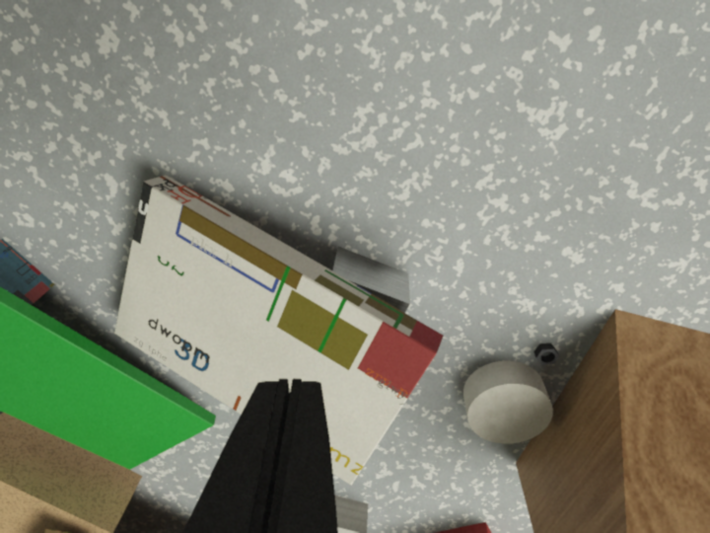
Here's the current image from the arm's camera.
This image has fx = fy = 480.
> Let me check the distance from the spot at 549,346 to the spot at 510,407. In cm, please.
approximately 3.5 cm
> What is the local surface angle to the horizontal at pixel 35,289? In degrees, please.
approximately 90°
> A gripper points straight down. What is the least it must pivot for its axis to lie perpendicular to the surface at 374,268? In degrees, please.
approximately 90°
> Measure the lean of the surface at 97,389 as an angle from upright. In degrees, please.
approximately 78°
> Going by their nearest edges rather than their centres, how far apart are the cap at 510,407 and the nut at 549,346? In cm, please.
approximately 0.6 cm
